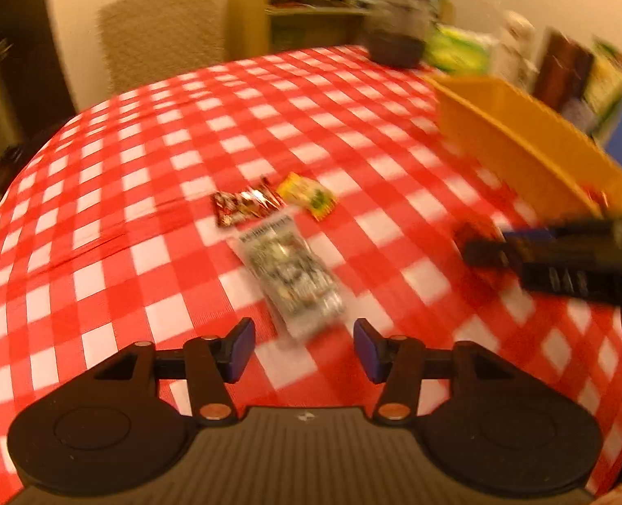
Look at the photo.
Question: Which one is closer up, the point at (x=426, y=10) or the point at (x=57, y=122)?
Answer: the point at (x=426, y=10)

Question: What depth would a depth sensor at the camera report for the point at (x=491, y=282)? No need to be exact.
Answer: 20cm

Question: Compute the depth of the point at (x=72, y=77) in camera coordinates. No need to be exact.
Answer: 78cm

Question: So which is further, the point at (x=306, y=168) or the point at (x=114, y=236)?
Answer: the point at (x=306, y=168)

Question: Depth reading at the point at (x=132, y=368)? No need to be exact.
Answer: 8cm

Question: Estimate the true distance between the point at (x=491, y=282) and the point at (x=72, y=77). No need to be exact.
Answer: 144cm

